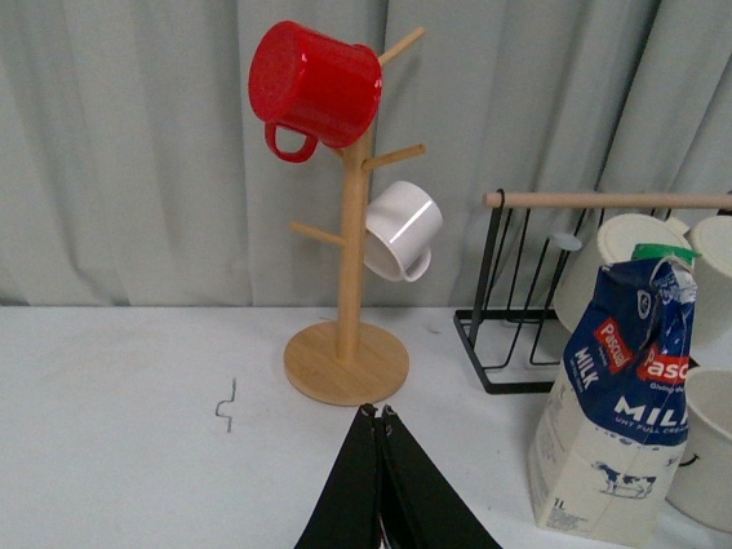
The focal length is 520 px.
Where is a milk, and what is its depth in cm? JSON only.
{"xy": [615, 410], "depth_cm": 29.4}
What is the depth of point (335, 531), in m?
0.07
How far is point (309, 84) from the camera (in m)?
0.33
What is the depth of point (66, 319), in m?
0.58
